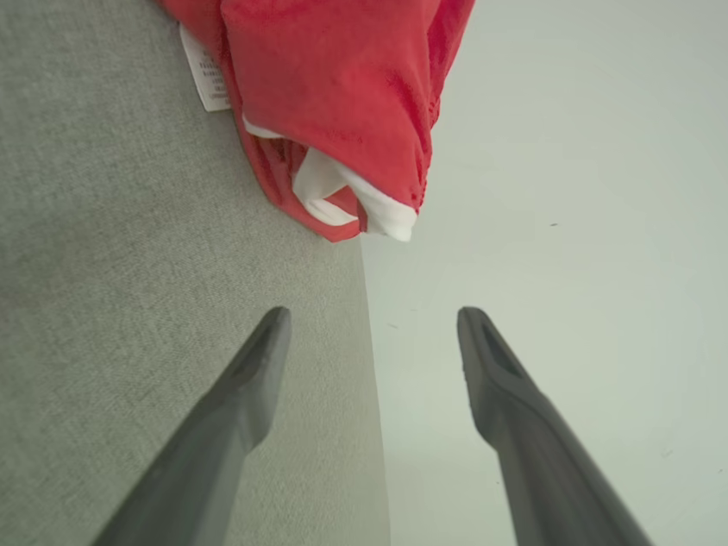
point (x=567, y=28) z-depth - 46.0 centimetres
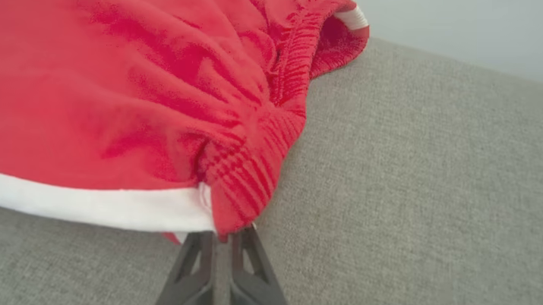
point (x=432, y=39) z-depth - 38.8 centimetres
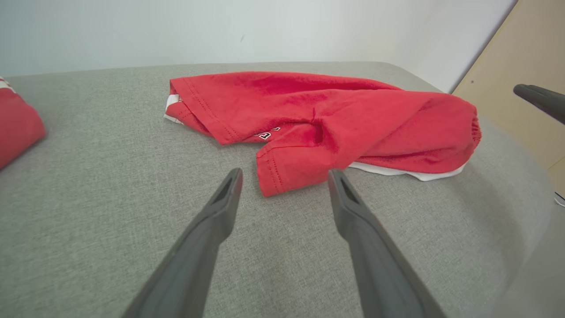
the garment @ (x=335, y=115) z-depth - 19.7 centimetres
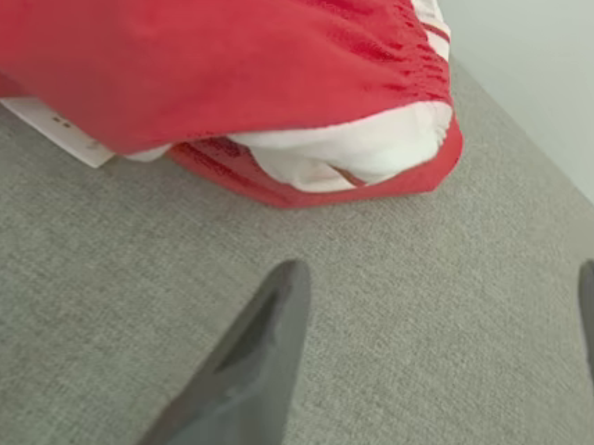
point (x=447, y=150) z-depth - 25.5 centimetres
